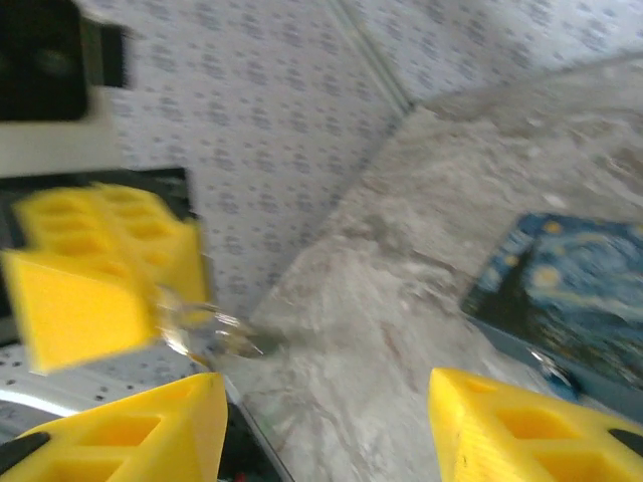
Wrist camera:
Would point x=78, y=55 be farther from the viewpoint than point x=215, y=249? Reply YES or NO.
NO
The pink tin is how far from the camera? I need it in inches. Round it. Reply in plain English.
I can't see the pink tin here.
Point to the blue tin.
x=578, y=286
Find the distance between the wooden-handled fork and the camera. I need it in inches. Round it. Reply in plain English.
I can't find the wooden-handled fork in this picture.
